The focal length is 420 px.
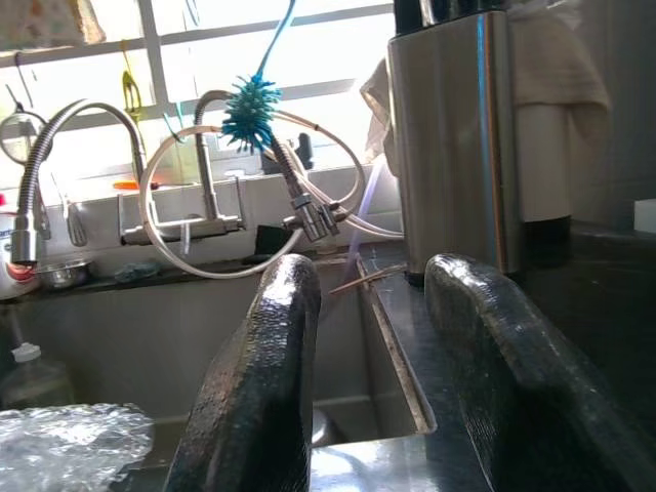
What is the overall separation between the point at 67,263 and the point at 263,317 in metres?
0.699

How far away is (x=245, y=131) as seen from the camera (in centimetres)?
44.5

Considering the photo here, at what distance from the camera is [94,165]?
0.683 m

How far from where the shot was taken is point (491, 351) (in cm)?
6.6

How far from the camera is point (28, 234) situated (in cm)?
43.4

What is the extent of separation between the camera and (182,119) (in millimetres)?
638

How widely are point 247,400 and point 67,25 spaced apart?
0.773 m

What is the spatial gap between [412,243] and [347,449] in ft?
0.845

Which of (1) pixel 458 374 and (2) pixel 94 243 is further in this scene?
(2) pixel 94 243

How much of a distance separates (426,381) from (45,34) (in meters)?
0.745

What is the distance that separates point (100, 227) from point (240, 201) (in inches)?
9.22

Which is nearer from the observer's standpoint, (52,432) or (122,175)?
(52,432)

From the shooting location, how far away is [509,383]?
6.0cm

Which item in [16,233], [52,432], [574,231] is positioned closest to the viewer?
[52,432]

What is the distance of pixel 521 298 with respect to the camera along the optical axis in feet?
0.234

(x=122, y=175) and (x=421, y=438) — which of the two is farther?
(x=122, y=175)

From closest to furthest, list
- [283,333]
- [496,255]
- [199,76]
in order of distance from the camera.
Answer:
1. [283,333]
2. [496,255]
3. [199,76]

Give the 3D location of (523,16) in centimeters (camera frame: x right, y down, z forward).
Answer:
(22.7, -25.8, 46.9)

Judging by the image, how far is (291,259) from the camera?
0.093m

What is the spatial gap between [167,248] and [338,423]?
0.346m

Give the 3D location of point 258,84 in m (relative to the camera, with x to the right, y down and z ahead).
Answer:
(-0.076, -0.174, 0.458)

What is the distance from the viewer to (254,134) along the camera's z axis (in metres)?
0.447

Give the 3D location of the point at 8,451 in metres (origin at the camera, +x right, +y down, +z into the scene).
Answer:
(-0.119, 0.079, 0.153)
